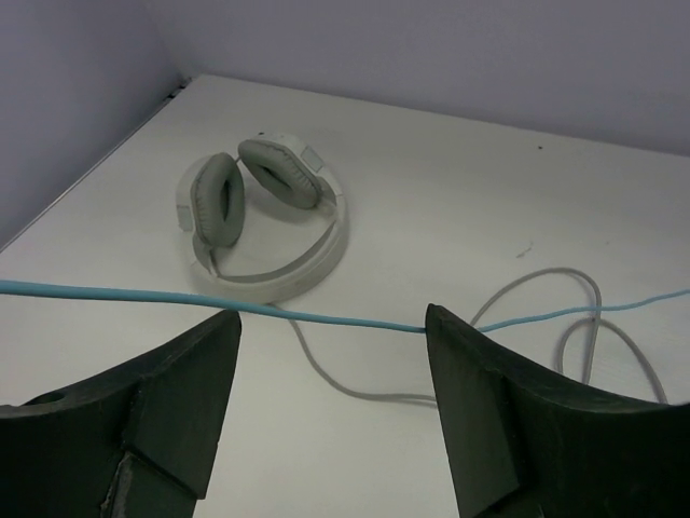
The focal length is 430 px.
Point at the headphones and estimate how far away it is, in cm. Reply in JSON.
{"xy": [284, 164], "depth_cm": 45.6}
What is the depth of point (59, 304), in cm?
51.6
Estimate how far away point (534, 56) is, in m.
0.47
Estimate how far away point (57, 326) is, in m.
0.50
